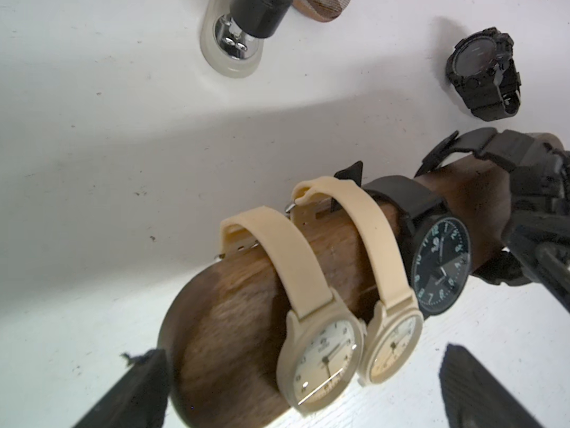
In the horizontal range covered by the dark-dial watch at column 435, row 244 and the wristwatch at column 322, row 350, is the dark-dial watch at the right or left end?
right
On a round trip from its current spot to the dark-dial watch and back, does the gripper's return leg head left in the camera view?
yes
If y counts upward from the bottom of the image, does max(y of the dark-dial watch, y of the wristwatch) equal the y of the dark-dial watch?
yes
If the photo is rotated 90 degrees clockwise, which ends up farther right: the dark-dial watch or the wristwatch?
the dark-dial watch
